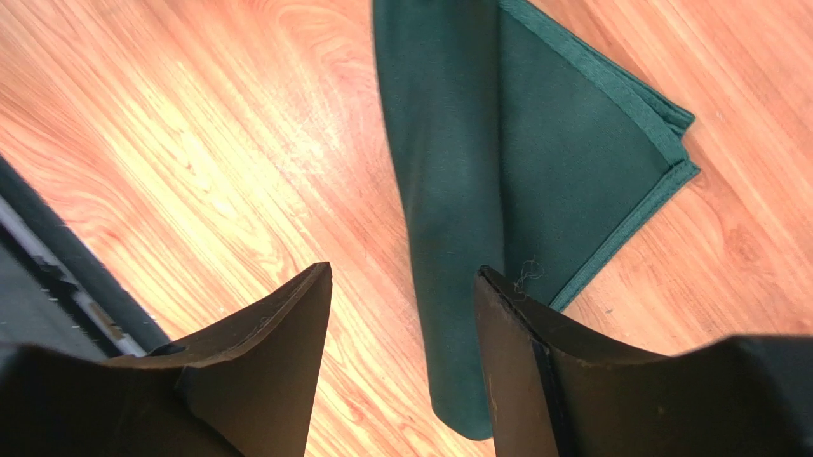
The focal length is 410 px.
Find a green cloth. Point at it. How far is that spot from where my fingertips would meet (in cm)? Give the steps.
Where the fingertips would meet: at (399, 274), depth ≈ 14.9 cm
Green cloth: at (540, 159), depth ≈ 18.9 cm
Ahead = object depth - fingertip depth = 18.9 - 14.9 = 4.0 cm
Right of the fingertips ≈ 6.5 cm
Down from the fingertips ≈ -4.8 cm
Straight-line distance = sqrt(ahead^2 + right^2 + down^2) = sqrt(4.0^2 + 6.5^2 + (-4.8)^2) = 9.0 cm
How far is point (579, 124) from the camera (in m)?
0.184
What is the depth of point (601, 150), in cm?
18.4
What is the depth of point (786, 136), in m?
0.174
